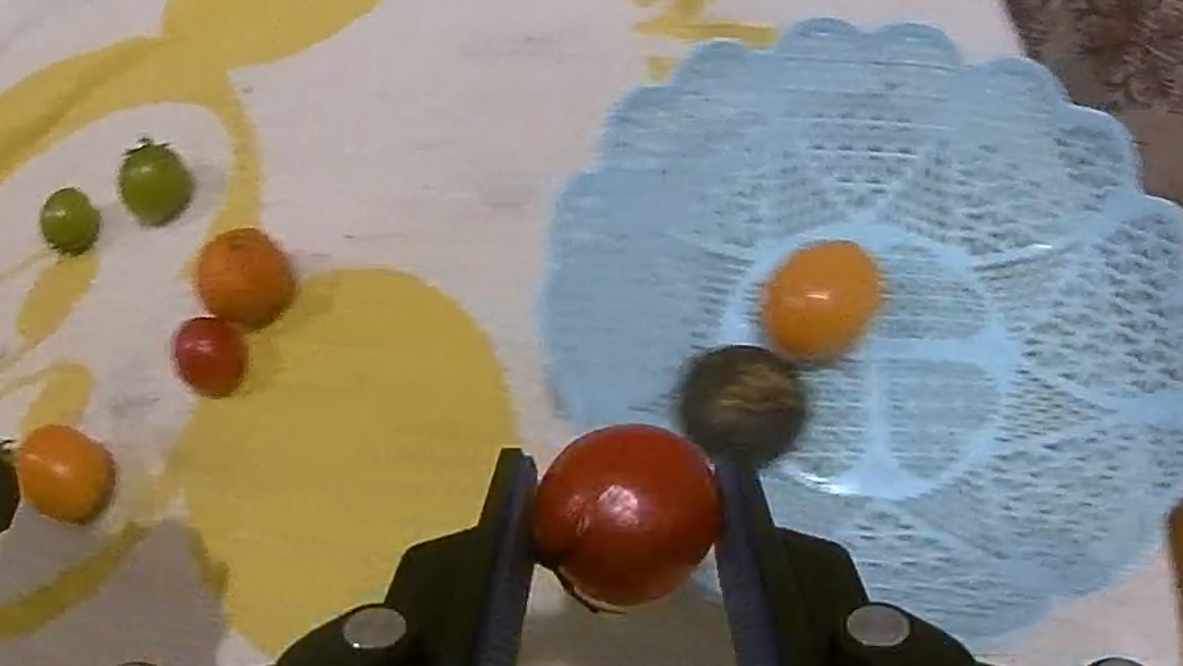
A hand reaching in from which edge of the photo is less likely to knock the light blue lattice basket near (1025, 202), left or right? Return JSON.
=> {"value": "left"}
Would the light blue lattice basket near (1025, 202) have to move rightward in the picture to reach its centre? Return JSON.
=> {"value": "no"}
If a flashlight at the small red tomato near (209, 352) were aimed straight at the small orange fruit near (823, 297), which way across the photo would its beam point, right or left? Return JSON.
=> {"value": "right"}
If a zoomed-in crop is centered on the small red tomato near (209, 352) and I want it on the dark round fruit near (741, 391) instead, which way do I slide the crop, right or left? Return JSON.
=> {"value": "right"}
